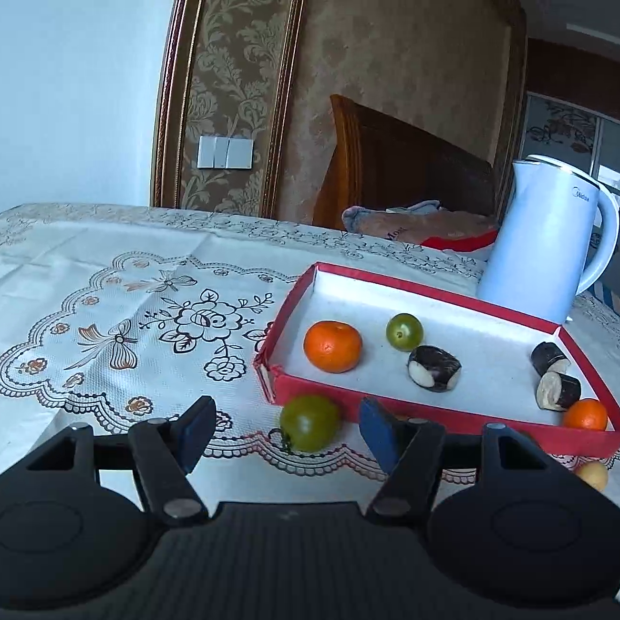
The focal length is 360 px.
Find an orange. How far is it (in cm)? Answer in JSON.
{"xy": [333, 345], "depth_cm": 25.3}
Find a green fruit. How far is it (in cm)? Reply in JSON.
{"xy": [309, 420], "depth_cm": 18.9}
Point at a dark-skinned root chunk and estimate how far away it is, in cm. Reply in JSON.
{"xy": [433, 369], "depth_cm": 25.1}
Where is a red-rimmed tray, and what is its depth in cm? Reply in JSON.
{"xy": [491, 338], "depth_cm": 34.6}
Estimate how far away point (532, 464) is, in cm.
6.8
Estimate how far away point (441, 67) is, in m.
1.409
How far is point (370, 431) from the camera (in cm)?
11.9
